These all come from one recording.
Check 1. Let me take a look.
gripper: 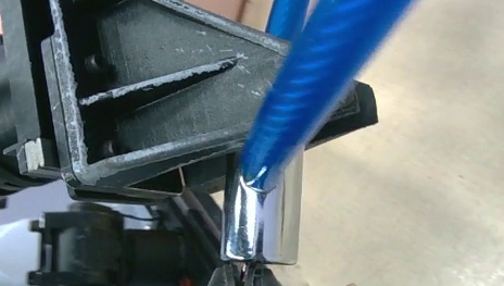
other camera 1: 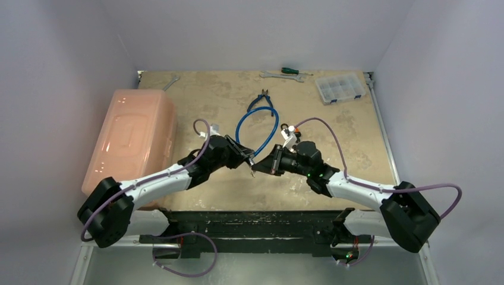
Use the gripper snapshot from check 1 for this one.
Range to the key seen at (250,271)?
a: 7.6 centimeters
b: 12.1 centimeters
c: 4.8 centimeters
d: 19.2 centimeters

b

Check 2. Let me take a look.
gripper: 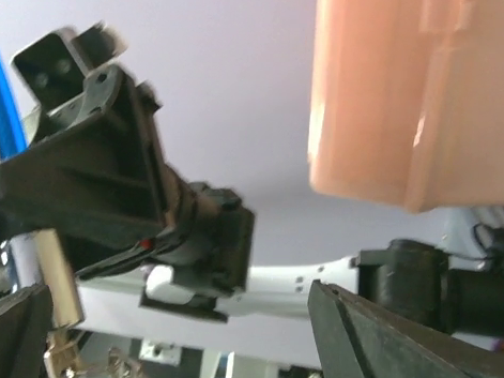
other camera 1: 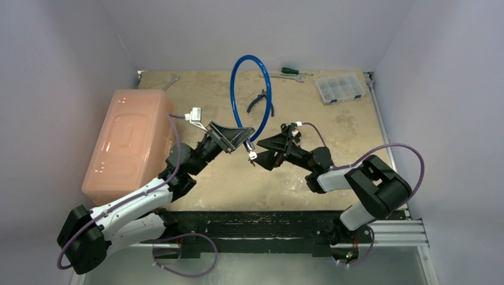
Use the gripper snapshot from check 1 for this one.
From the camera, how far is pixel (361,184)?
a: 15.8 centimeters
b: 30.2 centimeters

b

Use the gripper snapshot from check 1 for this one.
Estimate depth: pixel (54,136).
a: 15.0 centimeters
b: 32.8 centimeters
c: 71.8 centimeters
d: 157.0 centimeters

a

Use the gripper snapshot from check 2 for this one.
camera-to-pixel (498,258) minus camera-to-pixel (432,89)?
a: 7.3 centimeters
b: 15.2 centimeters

a

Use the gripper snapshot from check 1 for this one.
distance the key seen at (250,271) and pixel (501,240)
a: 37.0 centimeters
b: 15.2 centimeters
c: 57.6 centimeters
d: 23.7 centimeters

b

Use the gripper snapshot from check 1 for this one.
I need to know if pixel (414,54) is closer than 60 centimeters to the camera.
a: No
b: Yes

b

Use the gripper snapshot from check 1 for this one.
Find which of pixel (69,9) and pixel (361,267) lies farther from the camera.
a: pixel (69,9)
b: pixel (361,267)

b

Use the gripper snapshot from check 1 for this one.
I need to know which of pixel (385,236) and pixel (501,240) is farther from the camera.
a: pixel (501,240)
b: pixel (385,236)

b

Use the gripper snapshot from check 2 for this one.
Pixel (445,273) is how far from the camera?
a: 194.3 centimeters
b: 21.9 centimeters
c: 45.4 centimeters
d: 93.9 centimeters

c

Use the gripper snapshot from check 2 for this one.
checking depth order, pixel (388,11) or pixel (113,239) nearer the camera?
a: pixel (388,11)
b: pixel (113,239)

b

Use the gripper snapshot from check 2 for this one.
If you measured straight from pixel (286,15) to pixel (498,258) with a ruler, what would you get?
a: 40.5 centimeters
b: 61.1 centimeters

a

